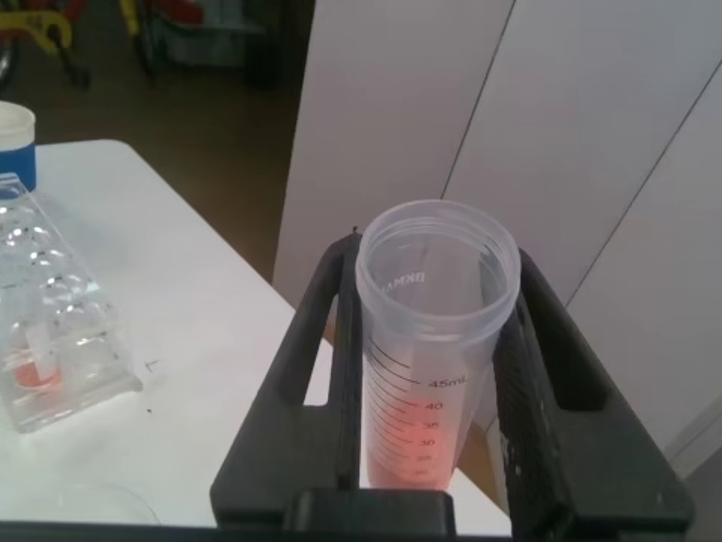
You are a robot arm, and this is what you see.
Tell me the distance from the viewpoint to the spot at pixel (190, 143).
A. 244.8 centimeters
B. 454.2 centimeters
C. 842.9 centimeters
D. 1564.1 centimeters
A

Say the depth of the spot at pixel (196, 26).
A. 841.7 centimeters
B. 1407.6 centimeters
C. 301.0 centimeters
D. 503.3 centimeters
C

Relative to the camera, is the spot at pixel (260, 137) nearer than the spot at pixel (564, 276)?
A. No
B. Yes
A

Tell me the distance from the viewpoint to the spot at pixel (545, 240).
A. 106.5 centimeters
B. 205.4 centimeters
A

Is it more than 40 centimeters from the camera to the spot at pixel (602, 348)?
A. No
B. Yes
B

